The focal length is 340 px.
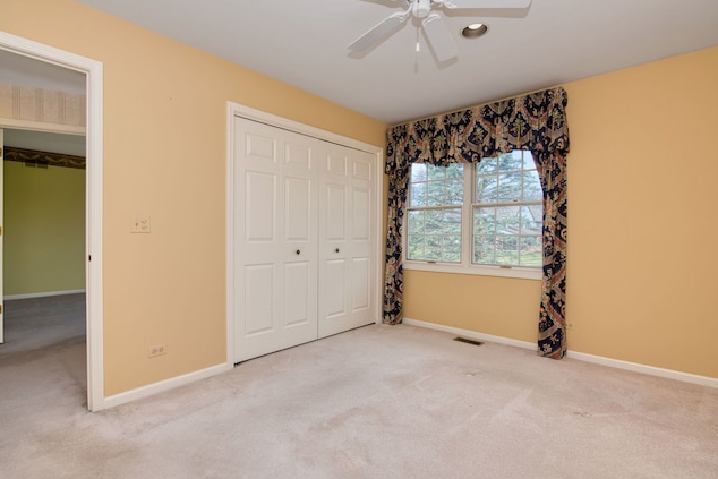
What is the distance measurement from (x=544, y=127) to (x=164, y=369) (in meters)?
3.82

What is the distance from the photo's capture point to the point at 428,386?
2.57m

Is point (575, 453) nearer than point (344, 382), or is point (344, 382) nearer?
point (575, 453)

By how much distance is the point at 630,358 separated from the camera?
9.53 feet

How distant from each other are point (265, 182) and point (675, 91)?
3.48 metres

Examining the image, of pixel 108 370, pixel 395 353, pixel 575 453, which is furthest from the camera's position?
pixel 395 353

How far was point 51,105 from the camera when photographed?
329cm

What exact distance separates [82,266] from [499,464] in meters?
7.71

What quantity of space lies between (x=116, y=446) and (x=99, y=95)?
211cm

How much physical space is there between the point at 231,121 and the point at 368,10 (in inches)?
55.7

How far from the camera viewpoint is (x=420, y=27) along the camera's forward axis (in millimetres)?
2303

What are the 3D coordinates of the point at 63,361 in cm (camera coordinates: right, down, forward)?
(-262, 108, 302)

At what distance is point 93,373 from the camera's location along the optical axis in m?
2.19

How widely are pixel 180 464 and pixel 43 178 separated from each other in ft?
22.1

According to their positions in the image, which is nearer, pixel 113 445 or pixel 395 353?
pixel 113 445

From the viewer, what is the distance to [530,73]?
2969 mm

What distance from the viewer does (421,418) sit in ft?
6.96

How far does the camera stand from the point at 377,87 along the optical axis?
331 centimetres

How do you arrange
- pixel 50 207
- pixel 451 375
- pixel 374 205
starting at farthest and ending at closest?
1. pixel 50 207
2. pixel 374 205
3. pixel 451 375

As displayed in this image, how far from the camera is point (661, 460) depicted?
1746mm

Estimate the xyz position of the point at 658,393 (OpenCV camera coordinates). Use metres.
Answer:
(2.19, 1.12, 2.47)

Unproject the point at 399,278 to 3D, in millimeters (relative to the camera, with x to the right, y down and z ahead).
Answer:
(516, 494, 4358)

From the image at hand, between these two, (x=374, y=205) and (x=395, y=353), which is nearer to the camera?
(x=395, y=353)
